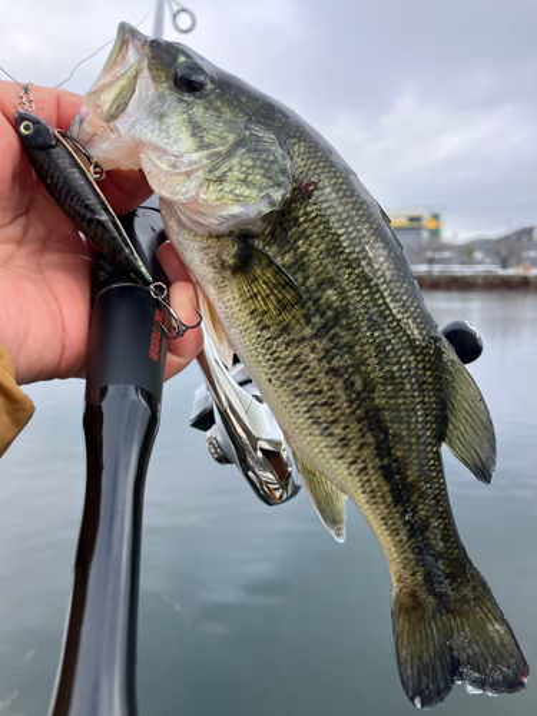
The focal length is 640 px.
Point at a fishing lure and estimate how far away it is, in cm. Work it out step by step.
Position in the image: (86, 199)
Edge pixels: (17, 105), (184, 334)
Apparent span = sqrt((184 - 17)**2 + (334 - 105)**2) = 283 px
Physical span ~ 8.5 cm
Depth = focal length * physical span / apparent span = 640 * 8.5 / 283 = 19.2 cm
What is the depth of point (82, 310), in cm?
23.4
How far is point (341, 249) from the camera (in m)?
0.219
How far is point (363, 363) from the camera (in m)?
0.221
